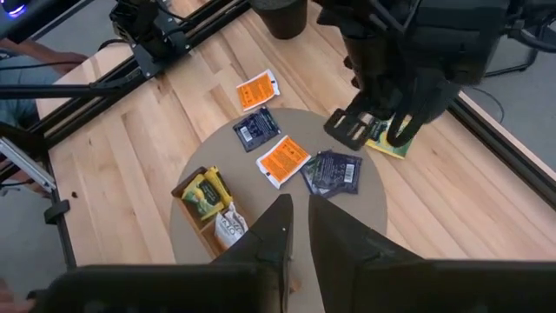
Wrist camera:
(1) Operator question: is the dark blue packet near (257, 129) on the right of the gripper?
A) No
B) Yes
Solution: A) No
(2) Is the fingertip distance to the orange packet near (281, 162) shorter than 19 cm?
A) No
B) Yes
Solution: A) No
(3) What's the approach distance from the fingertips to the dark blue packet near (257, 129)?
A) 28.0 cm
B) 42.2 cm
Solution: B) 42.2 cm
